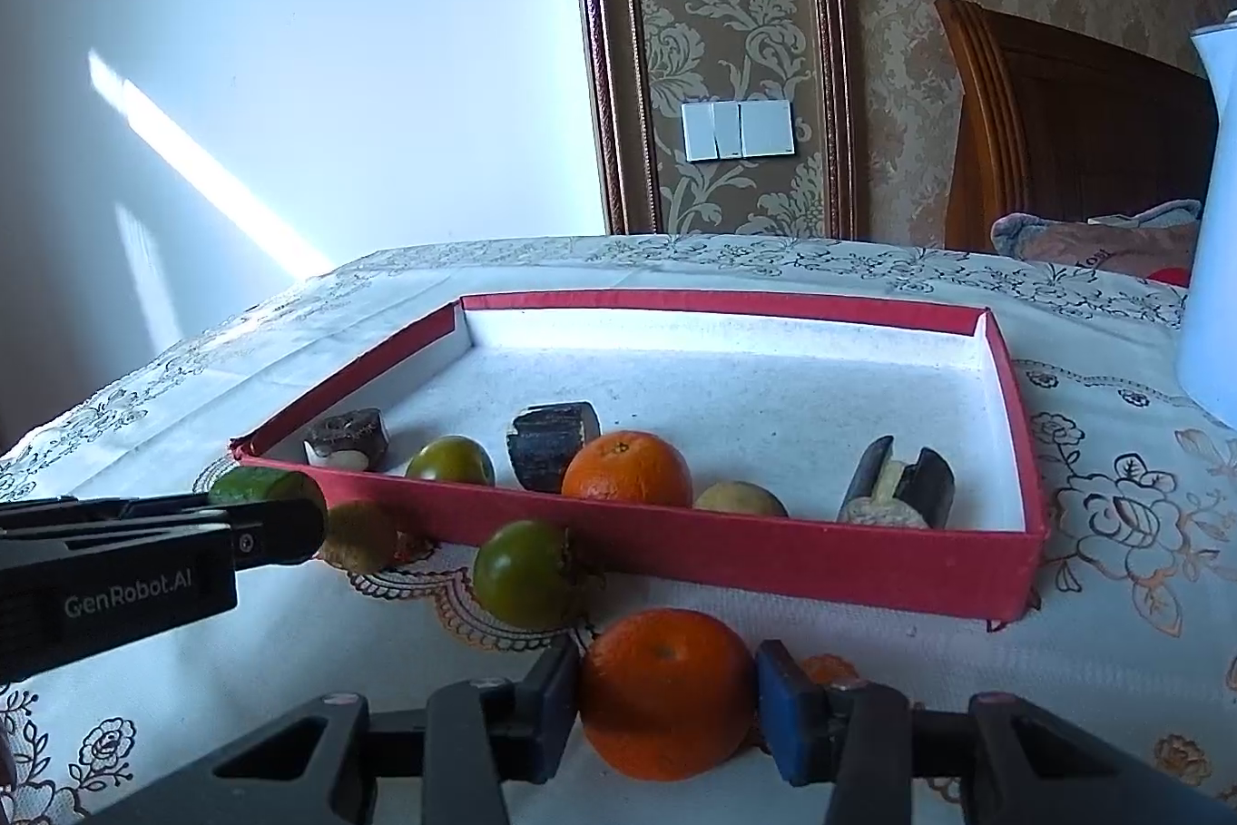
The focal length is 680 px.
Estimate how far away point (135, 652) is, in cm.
19.9
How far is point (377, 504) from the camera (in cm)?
23.9
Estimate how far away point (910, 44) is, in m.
0.944
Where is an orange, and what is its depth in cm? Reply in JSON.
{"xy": [668, 682], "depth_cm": 12.9}
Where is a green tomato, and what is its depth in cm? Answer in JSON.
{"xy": [527, 584], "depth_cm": 19.2}
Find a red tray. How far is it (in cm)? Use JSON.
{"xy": [809, 350], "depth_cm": 34.9}
